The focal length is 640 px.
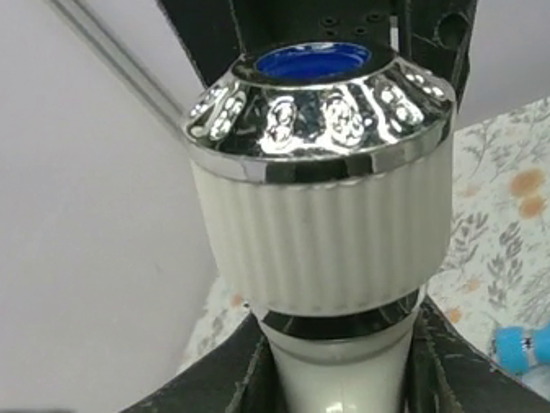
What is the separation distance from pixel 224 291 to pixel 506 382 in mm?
816

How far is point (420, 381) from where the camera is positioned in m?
0.114

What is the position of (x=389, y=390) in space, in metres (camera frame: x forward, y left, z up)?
(0.097, -0.018, -0.029)

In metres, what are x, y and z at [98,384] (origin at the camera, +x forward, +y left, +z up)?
(0.762, 0.201, -0.206)

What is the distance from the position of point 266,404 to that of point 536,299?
0.502 meters

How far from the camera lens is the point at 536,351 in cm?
48.6

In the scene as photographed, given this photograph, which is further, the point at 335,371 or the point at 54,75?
the point at 54,75

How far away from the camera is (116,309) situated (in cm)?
81.1

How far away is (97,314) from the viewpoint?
788 millimetres

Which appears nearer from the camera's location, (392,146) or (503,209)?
(392,146)

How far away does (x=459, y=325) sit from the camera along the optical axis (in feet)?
1.927

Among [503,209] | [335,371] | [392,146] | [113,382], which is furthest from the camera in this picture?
[113,382]

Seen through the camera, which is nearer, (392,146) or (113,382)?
(392,146)

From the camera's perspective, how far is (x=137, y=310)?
0.836 metres

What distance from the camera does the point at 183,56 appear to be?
91.7 cm

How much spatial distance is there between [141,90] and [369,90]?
91.1cm

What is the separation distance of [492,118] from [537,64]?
0.291ft

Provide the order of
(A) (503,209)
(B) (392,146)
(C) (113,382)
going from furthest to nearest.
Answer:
(C) (113,382) → (A) (503,209) → (B) (392,146)

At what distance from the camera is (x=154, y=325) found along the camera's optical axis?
33.38 inches

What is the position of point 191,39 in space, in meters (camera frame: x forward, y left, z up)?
(0.169, 0.021, 0.043)

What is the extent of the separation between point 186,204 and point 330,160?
904 millimetres

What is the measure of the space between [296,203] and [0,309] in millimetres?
702

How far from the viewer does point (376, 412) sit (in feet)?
0.313
